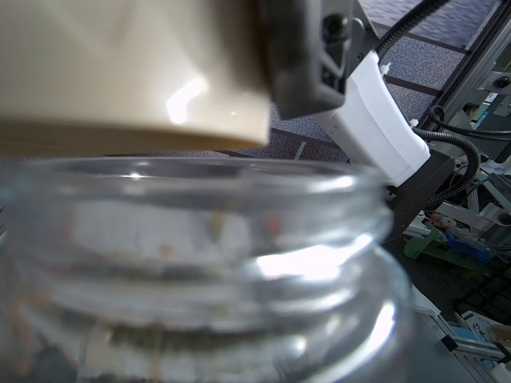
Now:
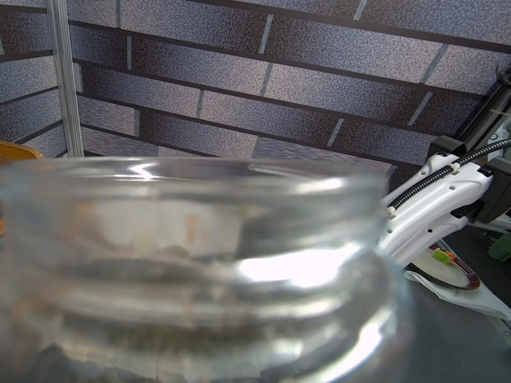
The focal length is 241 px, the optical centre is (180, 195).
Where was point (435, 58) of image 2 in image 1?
hidden
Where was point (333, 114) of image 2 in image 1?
[296, 137]
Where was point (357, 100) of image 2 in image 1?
[316, 125]
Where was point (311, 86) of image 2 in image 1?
[277, 110]
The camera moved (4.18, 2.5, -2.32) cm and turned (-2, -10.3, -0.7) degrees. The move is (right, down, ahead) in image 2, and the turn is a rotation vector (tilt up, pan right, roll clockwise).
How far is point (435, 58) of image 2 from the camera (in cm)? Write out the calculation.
In image 1: hidden, so can't triangulate
Estimated depth: about 50.1 cm
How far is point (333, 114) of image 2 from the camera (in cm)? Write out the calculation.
In image 1: (296, 137)
Lens distortion: small, but non-square pixels can throw off triangulation
Estimated depth: about 59.4 cm
